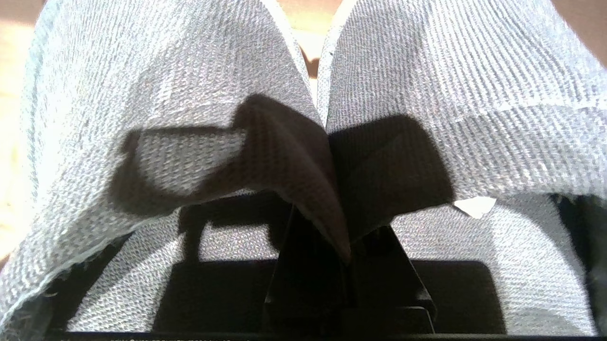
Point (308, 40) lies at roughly 46 centimeters from the camera.
